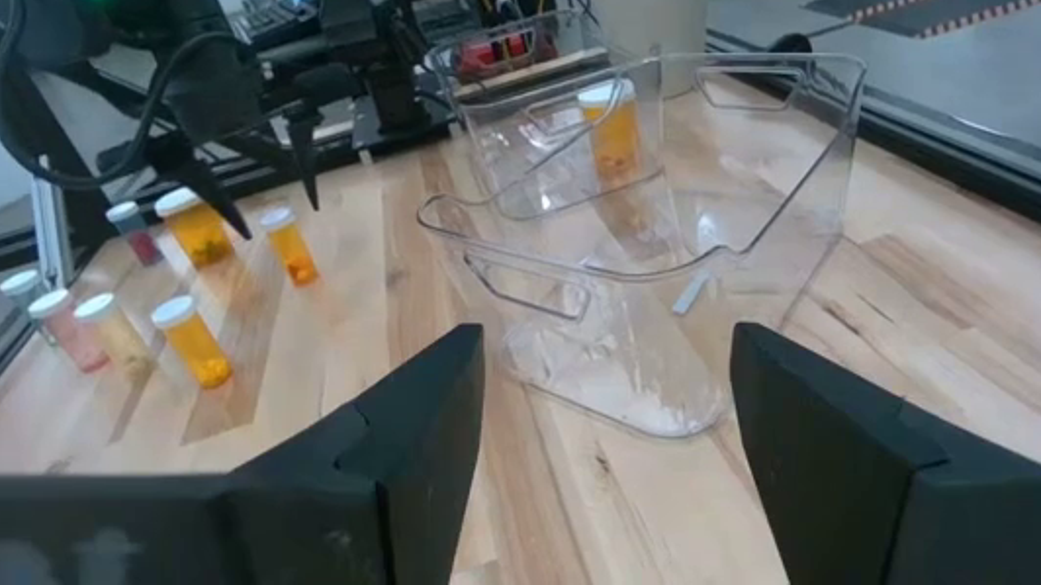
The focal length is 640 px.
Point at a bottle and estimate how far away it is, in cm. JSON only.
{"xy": [177, 319], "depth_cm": 39.7}
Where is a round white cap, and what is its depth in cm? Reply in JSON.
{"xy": [169, 204], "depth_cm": 55.6}
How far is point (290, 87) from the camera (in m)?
0.482
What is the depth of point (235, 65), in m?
0.415
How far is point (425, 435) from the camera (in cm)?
7.7
